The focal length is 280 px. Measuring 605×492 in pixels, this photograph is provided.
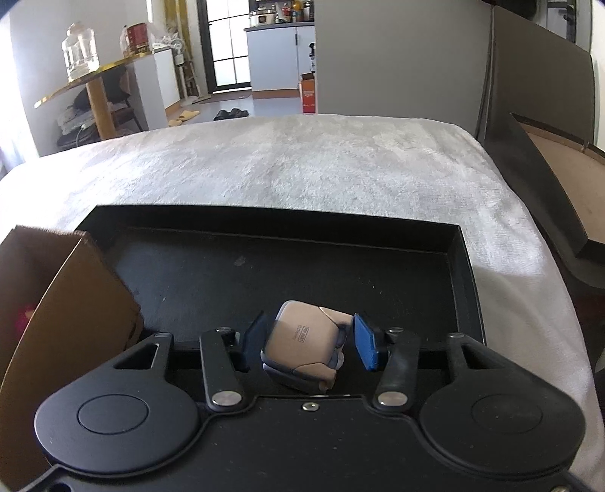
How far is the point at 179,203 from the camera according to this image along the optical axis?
1.063ft

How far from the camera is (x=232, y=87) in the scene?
2622mm

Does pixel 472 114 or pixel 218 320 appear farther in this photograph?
pixel 472 114

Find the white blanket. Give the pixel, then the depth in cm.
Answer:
(303, 163), 37.7 cm

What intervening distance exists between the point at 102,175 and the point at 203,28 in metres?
2.80

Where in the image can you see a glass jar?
[79, 53]

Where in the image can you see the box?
(64, 303)

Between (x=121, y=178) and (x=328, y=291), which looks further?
(x=121, y=178)

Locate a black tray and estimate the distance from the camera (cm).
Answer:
(459, 273), 18.7 cm

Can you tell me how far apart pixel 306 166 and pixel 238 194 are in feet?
0.34

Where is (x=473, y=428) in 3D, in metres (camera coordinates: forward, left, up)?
(0.042, -0.033, -0.036)

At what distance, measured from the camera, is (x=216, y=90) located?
8.648 ft

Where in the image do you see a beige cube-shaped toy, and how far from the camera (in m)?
[303,350], 0.113 m

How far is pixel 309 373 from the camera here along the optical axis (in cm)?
10.8

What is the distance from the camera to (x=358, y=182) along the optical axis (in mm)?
330

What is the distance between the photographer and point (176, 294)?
206mm

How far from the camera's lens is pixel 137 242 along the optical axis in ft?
0.83

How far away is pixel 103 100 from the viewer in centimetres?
74.0

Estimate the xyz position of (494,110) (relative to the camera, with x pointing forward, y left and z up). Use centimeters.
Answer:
(45.6, -39.4, 29.7)

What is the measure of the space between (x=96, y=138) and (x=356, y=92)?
52.60 inches

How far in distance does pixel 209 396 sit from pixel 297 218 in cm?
18.3
